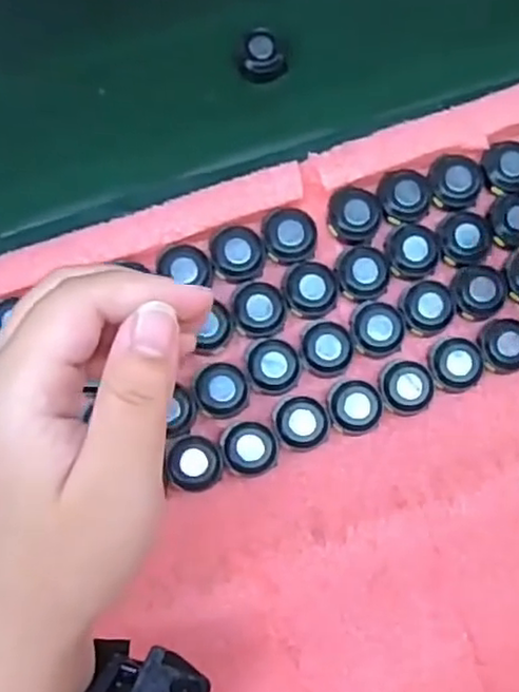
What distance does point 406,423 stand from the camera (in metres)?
0.381

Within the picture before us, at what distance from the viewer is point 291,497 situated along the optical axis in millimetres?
371

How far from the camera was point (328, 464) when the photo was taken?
375 millimetres

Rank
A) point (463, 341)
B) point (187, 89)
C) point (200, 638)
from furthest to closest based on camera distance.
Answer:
point (187, 89) → point (463, 341) → point (200, 638)

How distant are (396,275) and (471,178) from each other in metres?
0.068

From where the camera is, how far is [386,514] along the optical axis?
371 millimetres

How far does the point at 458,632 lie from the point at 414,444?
0.344ft

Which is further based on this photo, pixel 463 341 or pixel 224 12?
pixel 224 12

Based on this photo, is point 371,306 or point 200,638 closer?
point 200,638

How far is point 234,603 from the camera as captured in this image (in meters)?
0.357

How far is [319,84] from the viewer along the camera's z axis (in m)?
0.479

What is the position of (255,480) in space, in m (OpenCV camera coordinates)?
(-0.001, 0.075, 0.372)

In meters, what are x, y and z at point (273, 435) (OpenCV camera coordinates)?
(0.008, 0.050, 0.371)

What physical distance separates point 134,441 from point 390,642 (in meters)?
0.230

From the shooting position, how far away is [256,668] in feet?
1.142

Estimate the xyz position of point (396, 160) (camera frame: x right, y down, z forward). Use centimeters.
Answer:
(7.7, -9.7, 40.8)

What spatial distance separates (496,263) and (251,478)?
0.186 meters

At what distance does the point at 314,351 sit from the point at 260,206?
0.275ft

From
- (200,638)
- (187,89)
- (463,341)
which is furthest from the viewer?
(187,89)

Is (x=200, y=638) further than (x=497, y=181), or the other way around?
(x=497, y=181)

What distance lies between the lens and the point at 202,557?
1.188 ft

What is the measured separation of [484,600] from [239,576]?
13.4 cm

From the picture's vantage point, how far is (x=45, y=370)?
0.203 meters
